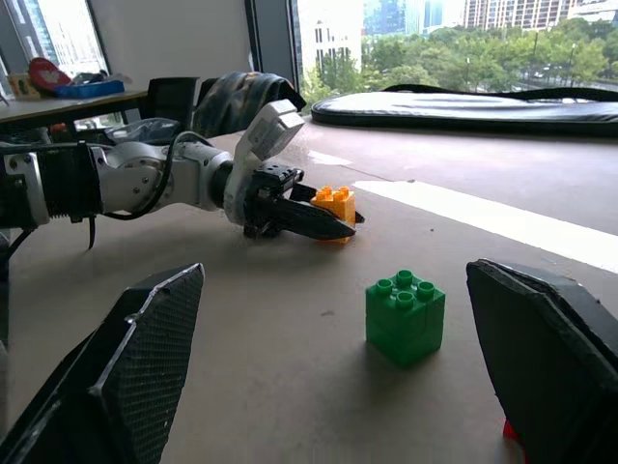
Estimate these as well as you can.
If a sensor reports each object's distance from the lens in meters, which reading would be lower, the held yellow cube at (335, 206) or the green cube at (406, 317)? the green cube
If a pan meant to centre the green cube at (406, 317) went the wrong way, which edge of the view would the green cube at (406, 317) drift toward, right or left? right
